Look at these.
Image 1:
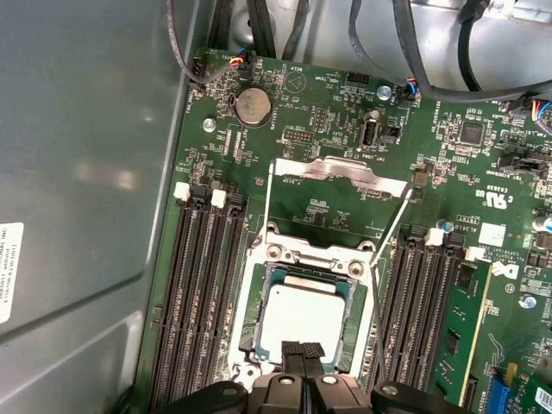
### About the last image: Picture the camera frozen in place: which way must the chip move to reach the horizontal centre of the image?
left

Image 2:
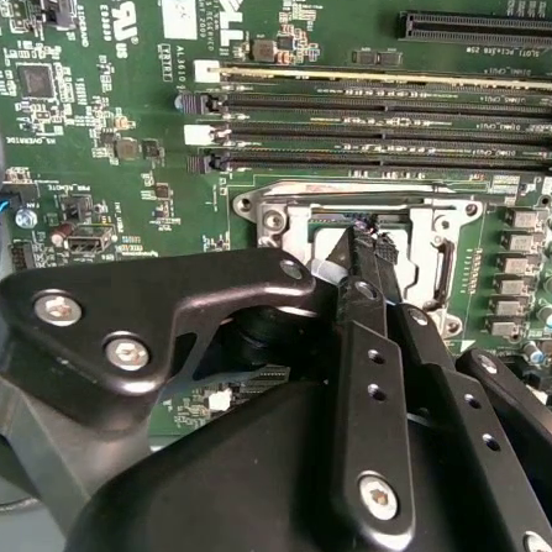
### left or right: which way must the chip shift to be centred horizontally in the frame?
right

